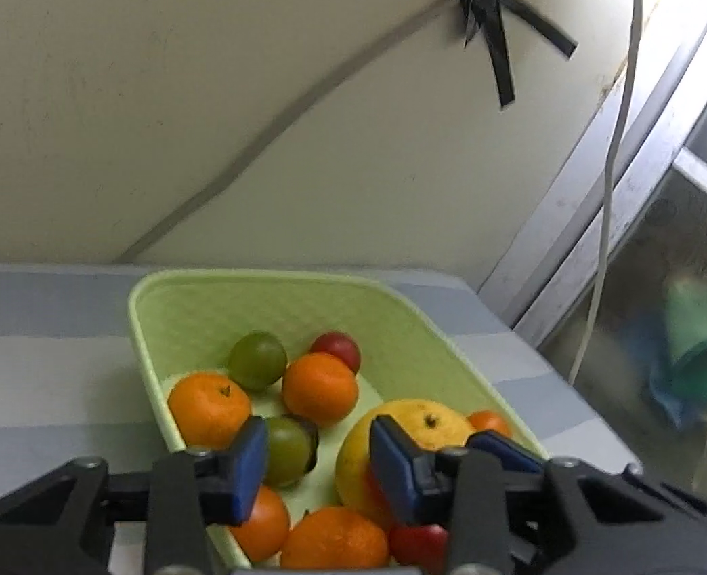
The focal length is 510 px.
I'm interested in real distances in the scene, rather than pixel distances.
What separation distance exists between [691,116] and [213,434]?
56.3 centimetres

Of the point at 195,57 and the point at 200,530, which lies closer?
the point at 200,530

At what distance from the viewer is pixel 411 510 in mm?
103

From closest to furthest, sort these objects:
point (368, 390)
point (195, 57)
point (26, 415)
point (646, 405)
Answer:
1. point (26, 415)
2. point (195, 57)
3. point (368, 390)
4. point (646, 405)

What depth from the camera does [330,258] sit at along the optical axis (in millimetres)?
422

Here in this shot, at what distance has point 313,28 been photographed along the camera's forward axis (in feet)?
0.907

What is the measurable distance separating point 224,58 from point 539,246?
41.9cm

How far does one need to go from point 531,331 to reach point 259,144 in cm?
42.9

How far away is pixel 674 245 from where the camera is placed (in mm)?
483

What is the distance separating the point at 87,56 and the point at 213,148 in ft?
0.333

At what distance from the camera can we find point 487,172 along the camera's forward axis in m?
0.462

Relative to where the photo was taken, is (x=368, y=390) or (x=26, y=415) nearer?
(x=26, y=415)

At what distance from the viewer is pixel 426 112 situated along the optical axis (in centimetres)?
37.2

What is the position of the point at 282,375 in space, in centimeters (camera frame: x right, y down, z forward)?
(-3.6, 4.4, 25.1)

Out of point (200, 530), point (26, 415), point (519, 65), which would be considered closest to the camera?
point (200, 530)

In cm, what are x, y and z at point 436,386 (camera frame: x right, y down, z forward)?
(4.7, 5.6, 28.0)

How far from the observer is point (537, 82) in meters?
0.415

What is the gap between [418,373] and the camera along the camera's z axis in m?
0.288

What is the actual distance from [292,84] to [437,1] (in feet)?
0.395

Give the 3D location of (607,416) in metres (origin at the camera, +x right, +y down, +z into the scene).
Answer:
(0.312, 0.154, 0.547)

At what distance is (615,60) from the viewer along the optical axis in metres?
0.453

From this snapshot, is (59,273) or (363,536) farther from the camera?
(59,273)

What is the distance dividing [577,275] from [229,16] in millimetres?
476
